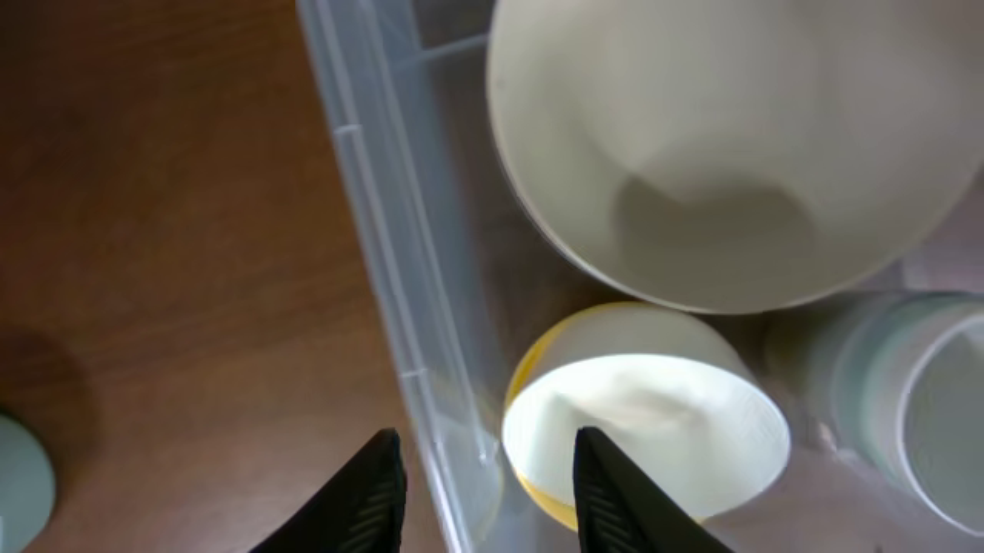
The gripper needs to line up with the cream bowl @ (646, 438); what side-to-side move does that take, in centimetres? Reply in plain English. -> I need to move sideways to line up with the cream bowl @ (646, 438), and the move is 8 cm to the right.
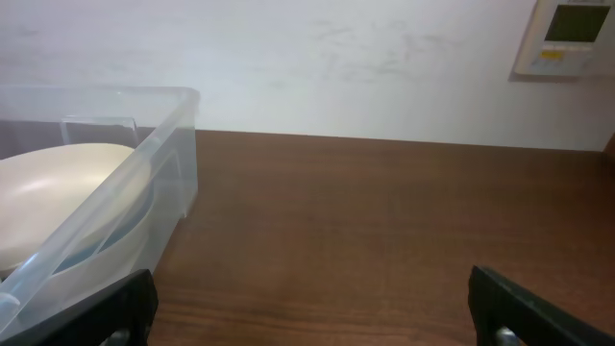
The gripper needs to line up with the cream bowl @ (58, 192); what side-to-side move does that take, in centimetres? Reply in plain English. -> I need to move sideways to line up with the cream bowl @ (58, 192), and the move is 29 cm to the left.
